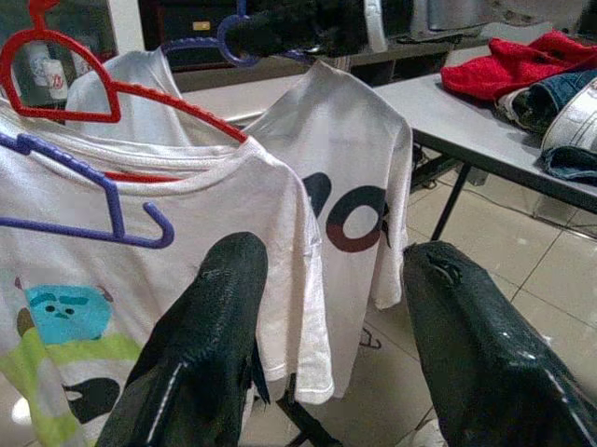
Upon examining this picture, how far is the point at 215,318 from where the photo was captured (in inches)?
2.60

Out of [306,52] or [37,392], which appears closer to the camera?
[306,52]

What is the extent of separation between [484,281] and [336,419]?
0.96 metres

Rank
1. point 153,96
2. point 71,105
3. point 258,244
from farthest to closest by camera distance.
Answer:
point 71,105 → point 153,96 → point 258,244

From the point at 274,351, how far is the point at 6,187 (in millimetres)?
272

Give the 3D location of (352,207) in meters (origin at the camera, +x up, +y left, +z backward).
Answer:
(0.020, -0.053, -0.413)

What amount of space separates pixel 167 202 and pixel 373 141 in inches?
7.76

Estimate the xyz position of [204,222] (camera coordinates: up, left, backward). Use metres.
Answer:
(0.003, 0.081, -0.313)

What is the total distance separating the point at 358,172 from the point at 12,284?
0.34 meters

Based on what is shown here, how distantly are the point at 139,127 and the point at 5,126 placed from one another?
0.374ft

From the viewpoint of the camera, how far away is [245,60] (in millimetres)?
327

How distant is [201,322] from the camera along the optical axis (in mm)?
65

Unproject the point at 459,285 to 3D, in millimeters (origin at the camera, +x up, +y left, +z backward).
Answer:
(-12, -31, -75)

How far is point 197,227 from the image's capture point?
0.32 meters

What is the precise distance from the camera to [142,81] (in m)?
0.35

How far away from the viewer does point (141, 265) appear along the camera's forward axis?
0.34 m

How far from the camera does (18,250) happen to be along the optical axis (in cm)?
32.4

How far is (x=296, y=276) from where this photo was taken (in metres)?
0.34

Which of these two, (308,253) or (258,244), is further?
(308,253)

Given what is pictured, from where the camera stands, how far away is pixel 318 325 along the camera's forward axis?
1.170 feet

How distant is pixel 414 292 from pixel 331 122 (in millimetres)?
286

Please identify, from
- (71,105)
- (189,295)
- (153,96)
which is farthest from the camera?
(71,105)

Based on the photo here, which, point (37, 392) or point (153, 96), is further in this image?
point (37, 392)
